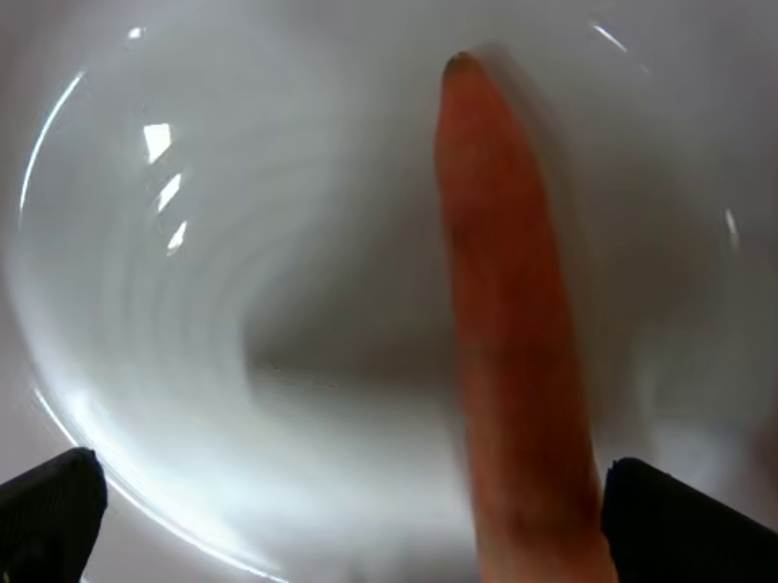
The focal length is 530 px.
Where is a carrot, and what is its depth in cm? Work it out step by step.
Location: (532, 460)
Edges: (457, 331), (569, 312)
Size in pixels = sqrt((569 - 457)^2 + (331 - 312)^2) = 114 px
Physical size ≈ 2.2 cm
Distance from the camera = focal length * physical size / size in pixels = 530 * 2.2 / 114 = 10.2 cm
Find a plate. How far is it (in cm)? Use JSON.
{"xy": [156, 250], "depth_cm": 11.3}
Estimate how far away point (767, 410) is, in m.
0.102
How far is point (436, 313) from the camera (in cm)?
11.2
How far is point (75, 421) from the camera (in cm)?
13.8
